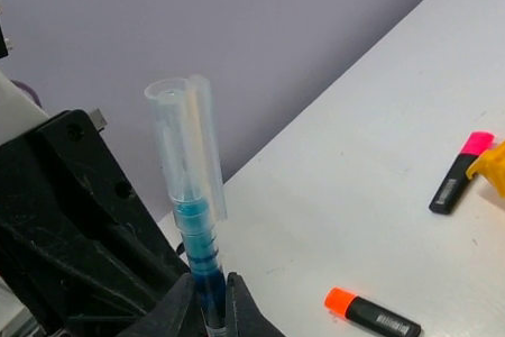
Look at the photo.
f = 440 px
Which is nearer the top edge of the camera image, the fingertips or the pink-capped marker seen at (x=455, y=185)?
The pink-capped marker seen at (x=455, y=185) is closer to the top edge than the fingertips.
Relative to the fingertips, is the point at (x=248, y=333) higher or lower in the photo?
The point at (x=248, y=333) is lower in the photo.
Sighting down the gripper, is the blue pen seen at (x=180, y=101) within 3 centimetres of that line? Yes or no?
No.
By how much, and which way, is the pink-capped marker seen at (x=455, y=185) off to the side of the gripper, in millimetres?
The side offset from the fingertips to the pink-capped marker seen at (x=455, y=185) works out to 245 millimetres right.
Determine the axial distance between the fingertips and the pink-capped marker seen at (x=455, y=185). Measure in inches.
The fingertips would draw level with the pink-capped marker seen at (x=455, y=185) after a forward move of 10 inches.
